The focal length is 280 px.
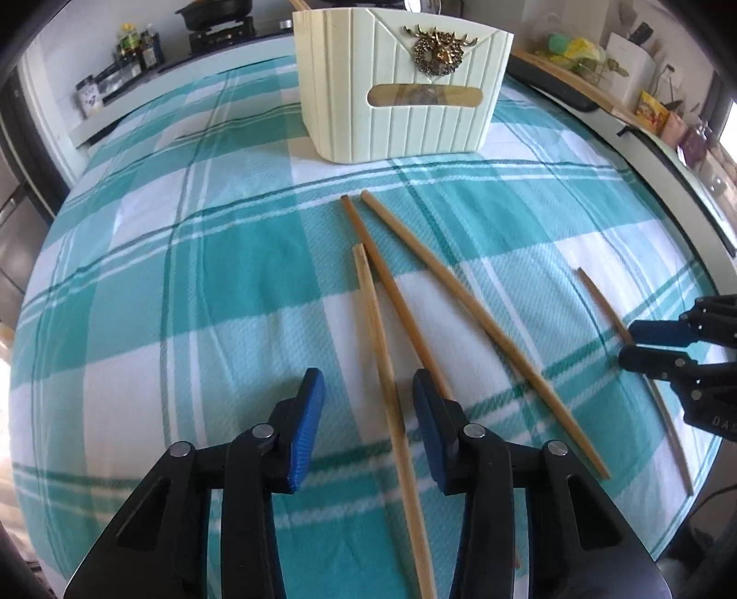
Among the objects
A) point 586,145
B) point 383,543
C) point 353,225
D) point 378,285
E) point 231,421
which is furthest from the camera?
point 586,145

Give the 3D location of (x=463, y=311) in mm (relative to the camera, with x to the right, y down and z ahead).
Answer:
(50, 3, 142)

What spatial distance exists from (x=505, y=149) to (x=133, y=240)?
0.350 metres

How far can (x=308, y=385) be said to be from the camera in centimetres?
10.5

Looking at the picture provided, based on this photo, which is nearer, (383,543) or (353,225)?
(383,543)

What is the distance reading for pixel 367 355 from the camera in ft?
0.431

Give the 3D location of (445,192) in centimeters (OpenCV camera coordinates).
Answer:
(5.7, -8.1, 18.8)

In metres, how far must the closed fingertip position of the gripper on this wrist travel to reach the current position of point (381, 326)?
0.026

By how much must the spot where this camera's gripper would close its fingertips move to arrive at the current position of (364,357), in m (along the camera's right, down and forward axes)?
(-0.001, -0.010, 0.000)

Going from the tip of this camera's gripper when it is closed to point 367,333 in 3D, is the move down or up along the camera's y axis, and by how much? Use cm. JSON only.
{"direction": "up", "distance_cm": 2.1}

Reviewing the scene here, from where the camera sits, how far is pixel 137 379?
0.386 feet

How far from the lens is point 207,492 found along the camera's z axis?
61mm

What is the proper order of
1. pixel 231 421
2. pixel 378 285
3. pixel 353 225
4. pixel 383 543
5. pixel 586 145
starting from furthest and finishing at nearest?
pixel 586 145, pixel 353 225, pixel 378 285, pixel 231 421, pixel 383 543

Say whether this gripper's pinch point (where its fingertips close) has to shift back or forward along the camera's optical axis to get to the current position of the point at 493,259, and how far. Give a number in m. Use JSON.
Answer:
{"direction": "forward", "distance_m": 0.031}

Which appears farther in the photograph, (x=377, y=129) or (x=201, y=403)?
(x=377, y=129)

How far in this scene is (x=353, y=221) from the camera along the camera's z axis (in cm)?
17.0

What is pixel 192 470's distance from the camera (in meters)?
0.057

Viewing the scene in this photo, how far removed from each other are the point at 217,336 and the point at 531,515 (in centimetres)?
15.3

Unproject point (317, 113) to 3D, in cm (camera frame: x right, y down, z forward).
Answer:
(-3.6, -14.1, 17.4)

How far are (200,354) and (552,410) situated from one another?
183 millimetres

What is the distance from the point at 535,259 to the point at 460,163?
106mm

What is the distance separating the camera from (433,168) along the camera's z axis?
203 millimetres

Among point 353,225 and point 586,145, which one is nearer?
point 353,225

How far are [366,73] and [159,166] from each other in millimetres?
234

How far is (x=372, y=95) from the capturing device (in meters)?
0.156

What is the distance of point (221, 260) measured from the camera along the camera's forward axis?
15.7 centimetres

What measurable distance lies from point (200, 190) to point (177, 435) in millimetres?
184
